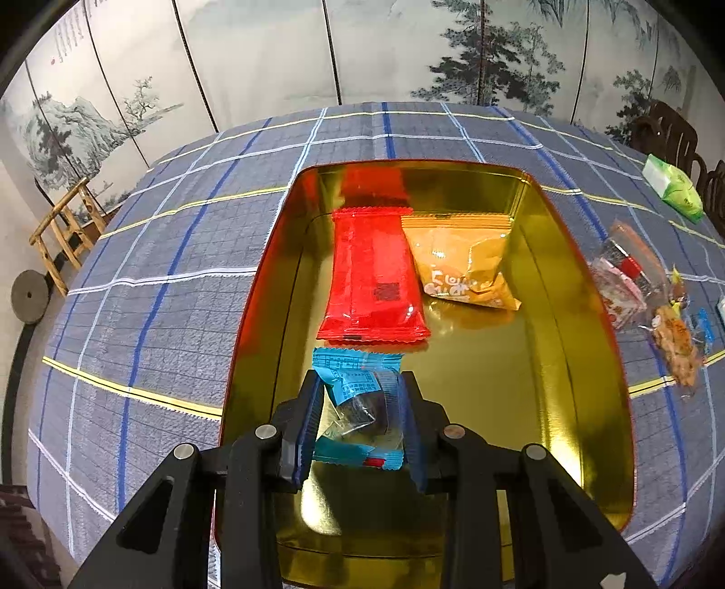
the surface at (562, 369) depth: 134 mm
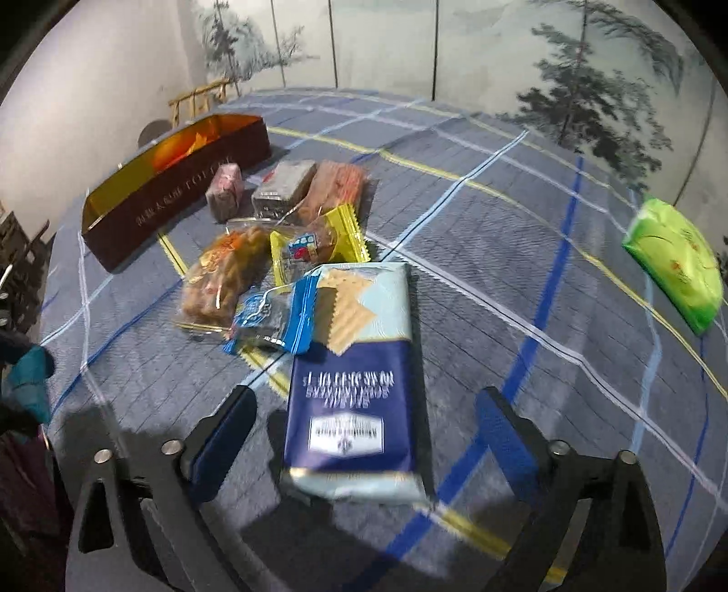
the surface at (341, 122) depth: 335 mm
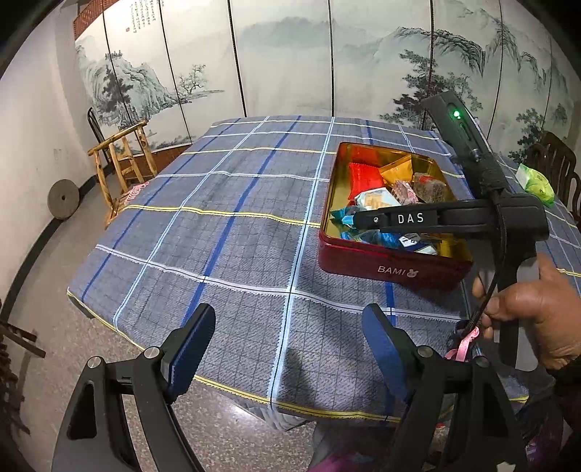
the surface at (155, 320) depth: 207 mm
